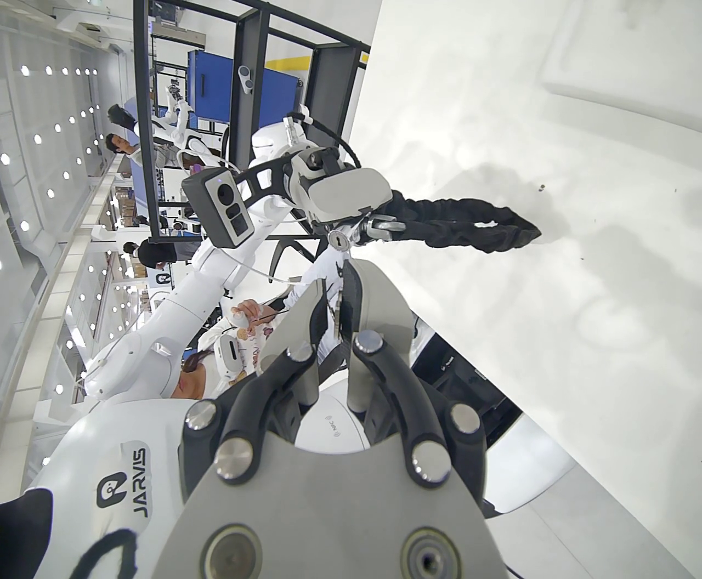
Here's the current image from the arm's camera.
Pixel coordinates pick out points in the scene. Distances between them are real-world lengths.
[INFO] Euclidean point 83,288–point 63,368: 156 centimeters
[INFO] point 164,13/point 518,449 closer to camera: Point 518,449
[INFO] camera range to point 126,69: 515 centimeters
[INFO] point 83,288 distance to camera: 492 centimeters
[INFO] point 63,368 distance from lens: 426 centimeters
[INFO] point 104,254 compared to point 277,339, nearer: Point 277,339
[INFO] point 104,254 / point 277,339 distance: 739 centimeters
